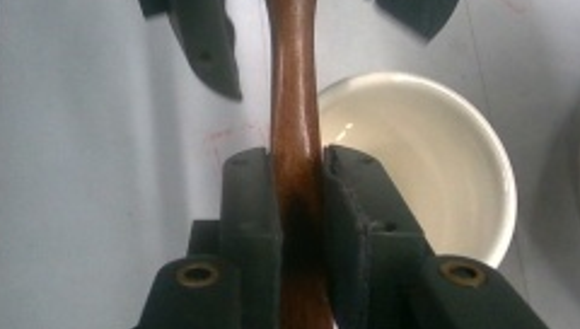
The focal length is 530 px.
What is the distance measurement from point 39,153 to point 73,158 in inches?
0.50

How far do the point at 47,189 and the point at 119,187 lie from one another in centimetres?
2.7

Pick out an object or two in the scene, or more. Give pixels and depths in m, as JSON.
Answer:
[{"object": "brown wooden spoon", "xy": [296, 18], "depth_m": 0.094}]

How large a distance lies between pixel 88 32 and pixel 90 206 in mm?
71

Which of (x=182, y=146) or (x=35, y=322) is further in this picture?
(x=182, y=146)

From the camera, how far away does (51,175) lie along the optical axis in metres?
0.190

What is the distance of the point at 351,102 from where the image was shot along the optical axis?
147 mm

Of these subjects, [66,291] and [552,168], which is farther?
[552,168]

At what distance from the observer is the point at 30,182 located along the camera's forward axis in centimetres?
18.8

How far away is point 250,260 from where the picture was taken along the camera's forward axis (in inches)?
2.89

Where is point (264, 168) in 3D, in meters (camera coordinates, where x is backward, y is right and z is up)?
(-0.092, -0.005, -0.001)

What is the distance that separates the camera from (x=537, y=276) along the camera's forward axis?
0.210m

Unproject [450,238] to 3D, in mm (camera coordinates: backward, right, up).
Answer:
(-154, 46, -21)

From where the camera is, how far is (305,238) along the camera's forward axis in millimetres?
92

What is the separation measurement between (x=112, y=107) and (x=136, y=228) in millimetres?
49

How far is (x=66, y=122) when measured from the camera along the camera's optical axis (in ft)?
0.643

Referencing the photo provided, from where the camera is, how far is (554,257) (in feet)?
0.699

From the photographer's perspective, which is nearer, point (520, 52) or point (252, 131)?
point (252, 131)
